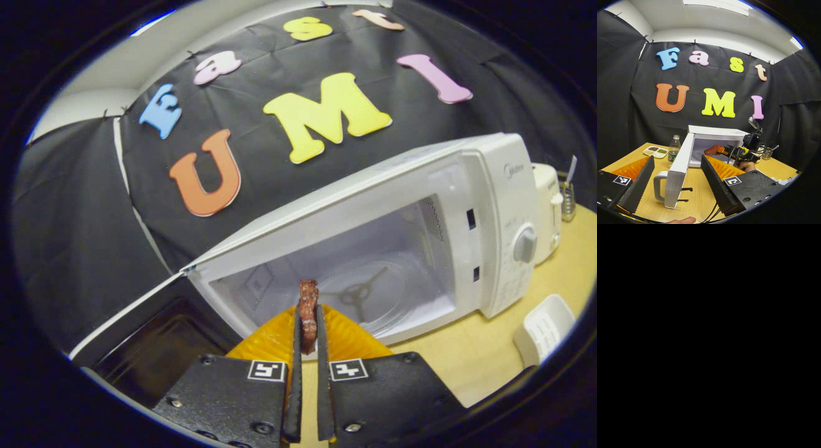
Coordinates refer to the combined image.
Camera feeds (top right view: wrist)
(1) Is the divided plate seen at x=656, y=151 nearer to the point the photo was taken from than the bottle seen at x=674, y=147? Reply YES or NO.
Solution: NO
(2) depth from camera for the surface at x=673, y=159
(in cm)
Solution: 41.1
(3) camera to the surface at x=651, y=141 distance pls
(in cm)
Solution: 78.3
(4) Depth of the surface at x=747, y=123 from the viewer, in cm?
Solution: 100.1
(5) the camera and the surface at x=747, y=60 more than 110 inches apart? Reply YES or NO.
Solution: NO
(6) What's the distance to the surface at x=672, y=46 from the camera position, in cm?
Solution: 90.2
